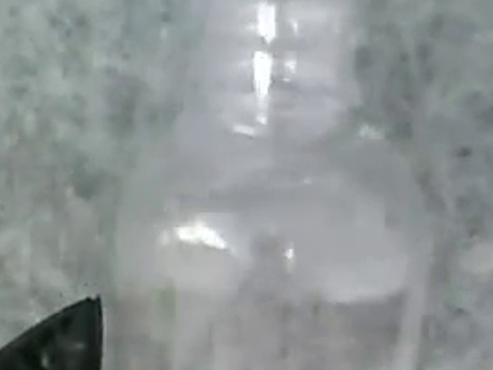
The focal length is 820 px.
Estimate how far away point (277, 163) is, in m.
0.12
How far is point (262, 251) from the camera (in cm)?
12.3
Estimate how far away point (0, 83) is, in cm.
12.2
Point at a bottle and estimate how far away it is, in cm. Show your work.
Position in the image: (266, 299)
Edges: (109, 298), (418, 331)
Apparent size = sqrt((418 - 109)**2 + (331 - 298)**2) = 311 px
Real size ~ 5.1 cm
Depth = focal length * real size / apparent size = 820 * 5.1 / 311 = 13.4 cm
